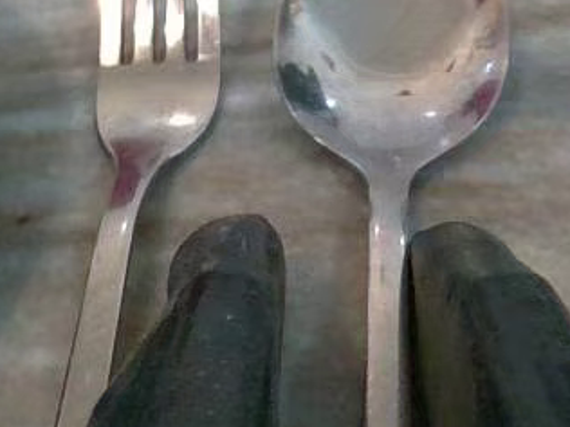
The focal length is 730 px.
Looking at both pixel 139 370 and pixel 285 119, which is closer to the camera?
pixel 139 370

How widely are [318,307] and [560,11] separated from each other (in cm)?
7.9

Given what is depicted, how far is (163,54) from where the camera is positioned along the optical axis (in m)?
0.136

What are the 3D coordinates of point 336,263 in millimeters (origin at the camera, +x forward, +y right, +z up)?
(108, 8, -7)

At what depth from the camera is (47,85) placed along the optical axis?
0.445 feet

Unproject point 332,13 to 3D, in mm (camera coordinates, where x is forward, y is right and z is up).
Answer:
(131, 9, 36)

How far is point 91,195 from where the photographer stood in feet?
0.389

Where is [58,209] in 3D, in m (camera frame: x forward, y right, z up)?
(0.117, -0.036, 0.001)

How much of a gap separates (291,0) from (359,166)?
3.7cm

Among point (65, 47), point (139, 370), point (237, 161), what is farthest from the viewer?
point (65, 47)

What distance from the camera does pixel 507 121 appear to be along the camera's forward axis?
0.123 metres

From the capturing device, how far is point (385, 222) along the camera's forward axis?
107 mm

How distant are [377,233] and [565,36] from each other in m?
0.059

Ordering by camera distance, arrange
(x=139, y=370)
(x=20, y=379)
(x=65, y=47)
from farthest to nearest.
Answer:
(x=65, y=47) → (x=20, y=379) → (x=139, y=370)

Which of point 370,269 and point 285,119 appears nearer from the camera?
point 370,269

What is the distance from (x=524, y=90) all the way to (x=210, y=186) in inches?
2.22

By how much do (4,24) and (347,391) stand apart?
0.346ft

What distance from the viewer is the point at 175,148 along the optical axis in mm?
122

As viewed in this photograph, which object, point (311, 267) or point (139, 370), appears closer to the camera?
point (139, 370)

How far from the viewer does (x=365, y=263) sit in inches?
4.26

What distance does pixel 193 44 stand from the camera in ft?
0.453

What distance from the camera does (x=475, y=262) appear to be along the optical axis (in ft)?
0.298
